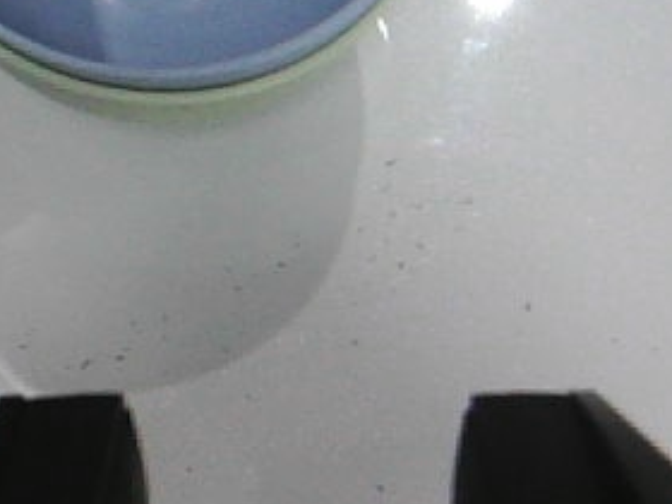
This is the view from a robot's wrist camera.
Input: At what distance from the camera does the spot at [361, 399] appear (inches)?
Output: about 11.7 in
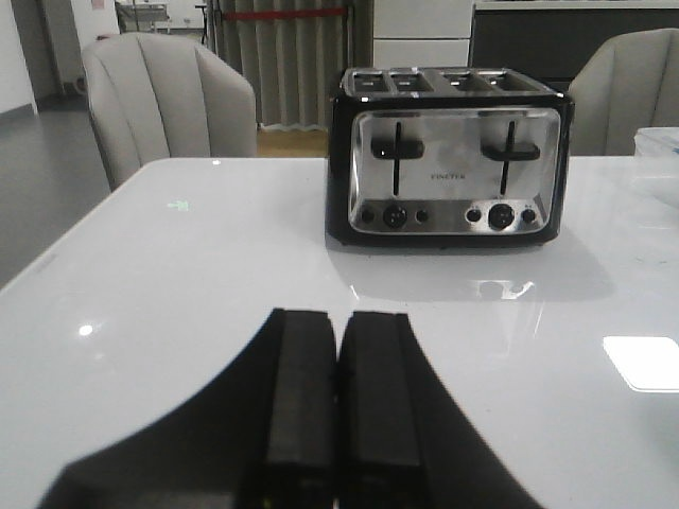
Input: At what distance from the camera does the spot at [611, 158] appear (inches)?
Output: about 34.8 in
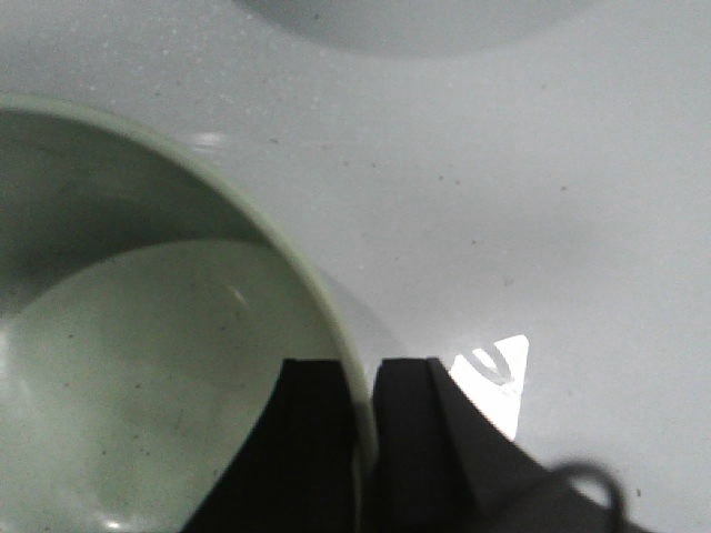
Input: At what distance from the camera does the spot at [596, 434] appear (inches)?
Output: about 6.0 in
